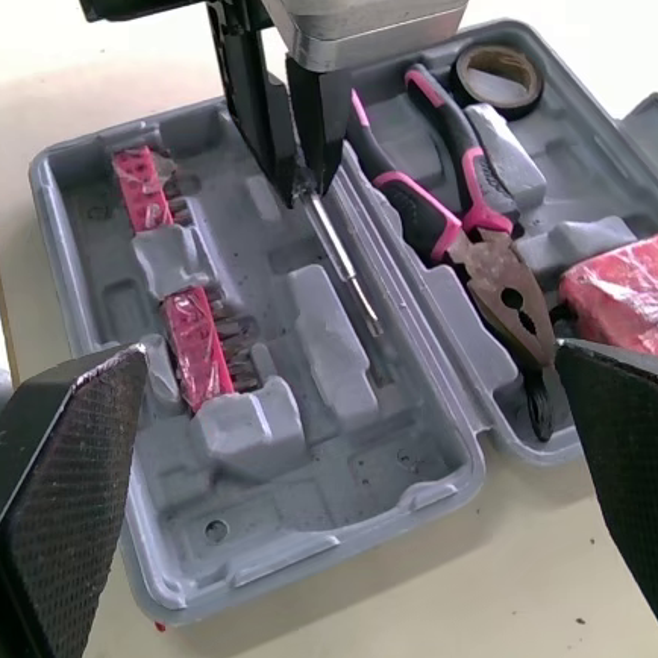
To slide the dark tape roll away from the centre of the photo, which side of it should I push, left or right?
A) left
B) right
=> A) left
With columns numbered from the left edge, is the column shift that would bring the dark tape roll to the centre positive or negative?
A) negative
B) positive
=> A) negative
